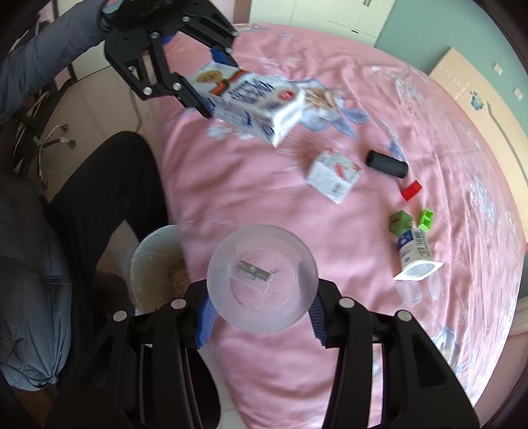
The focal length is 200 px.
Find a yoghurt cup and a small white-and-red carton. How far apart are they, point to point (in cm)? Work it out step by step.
Yoghurt cup: at (415, 257), depth ≈ 21.1 cm
Small white-and-red carton: at (333, 175), depth ≈ 23.2 cm
Difference across the image ≈ 16.0 cm
Depth difference = 23.2 − 21.1 = 2.1 cm
Distance = √(difference across the image² + depth difference²) = √(16.0² + 2.1²) = 16.1 cm
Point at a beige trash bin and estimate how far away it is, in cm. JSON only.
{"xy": [154, 261], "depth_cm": 51.5}
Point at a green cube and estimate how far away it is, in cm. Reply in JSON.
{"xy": [399, 223], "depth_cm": 25.4}
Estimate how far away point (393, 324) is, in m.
0.061
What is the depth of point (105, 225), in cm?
36.7
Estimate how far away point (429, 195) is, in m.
0.316
